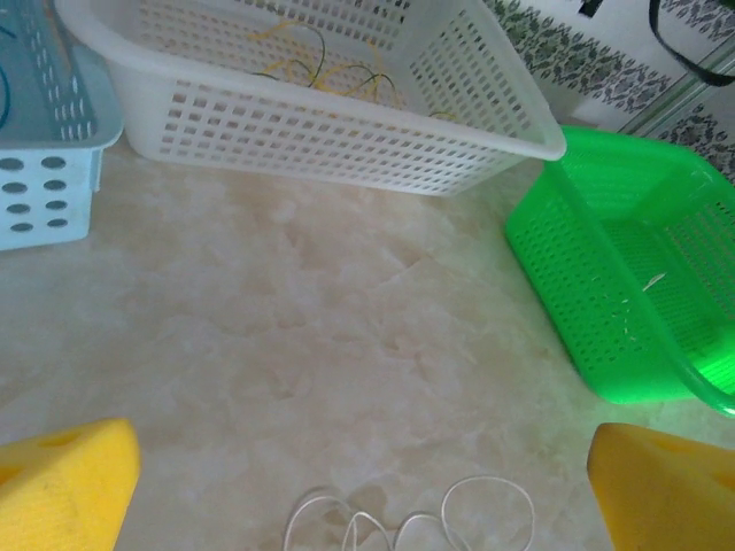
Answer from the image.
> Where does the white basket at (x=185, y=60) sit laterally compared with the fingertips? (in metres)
0.082 m to the left
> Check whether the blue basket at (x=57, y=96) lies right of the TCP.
No
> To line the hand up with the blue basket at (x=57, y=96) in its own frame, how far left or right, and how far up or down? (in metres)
0.170 m to the left / 0.054 m up
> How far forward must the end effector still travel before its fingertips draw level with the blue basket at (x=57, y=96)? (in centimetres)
Roughly 19.7 cm
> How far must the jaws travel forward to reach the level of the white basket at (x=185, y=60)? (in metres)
Roughly 0.160 m
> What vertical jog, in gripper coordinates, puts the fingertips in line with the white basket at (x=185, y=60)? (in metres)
0.072 m up
